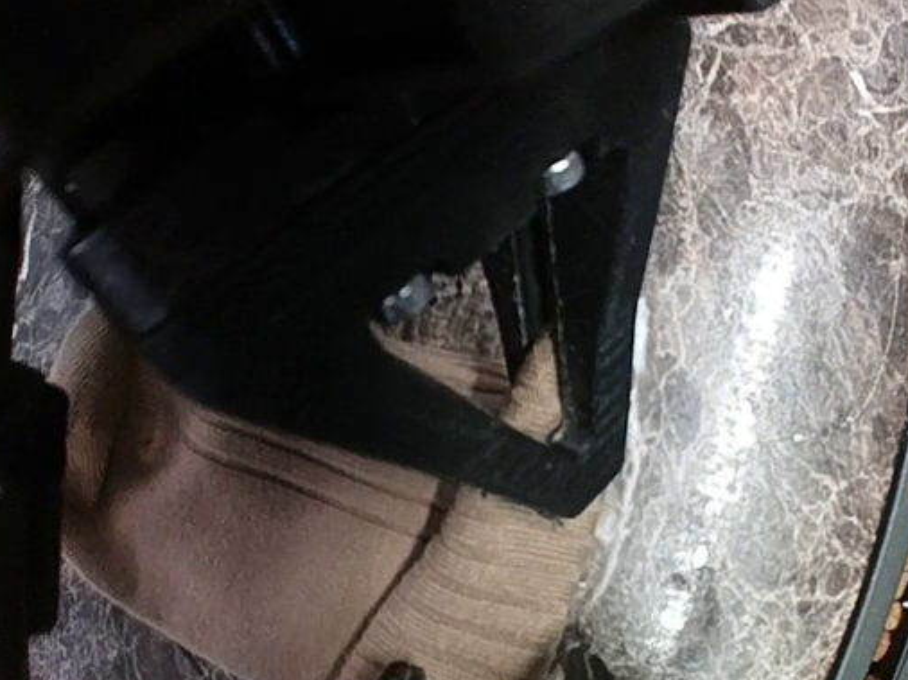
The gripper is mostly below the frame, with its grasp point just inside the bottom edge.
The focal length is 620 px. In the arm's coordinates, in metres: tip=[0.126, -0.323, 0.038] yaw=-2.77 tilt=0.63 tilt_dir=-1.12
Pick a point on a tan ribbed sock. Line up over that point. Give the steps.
Tan ribbed sock: at (304, 562)
Where the gripper would land: (497, 666)
Offset right in the image ≈ -0.037 m
Offset up in the image ≈ 0.017 m
Image right, in the arm's axes = (cos(yaw), sin(yaw)) = (cos(-2.77), sin(-2.77)) = (-0.932, -0.363)
Image up, in the arm's axes = (-sin(yaw), cos(yaw)) = (0.363, -0.932)
Move = offset right × image right + offset up × image up = -0.037 × (-0.932, -0.363) + 0.017 × (0.363, -0.932) = (0.041, -0.002) m
Goal = tip + move = (0.126, -0.323) + (0.041, -0.002) = (0.167, -0.325) m
Distance to move = √(0.041² + (-0.002)²) = 0.041 m
Already lined up (within 0.02 m)? 0.041 ≥ 0.02, so no
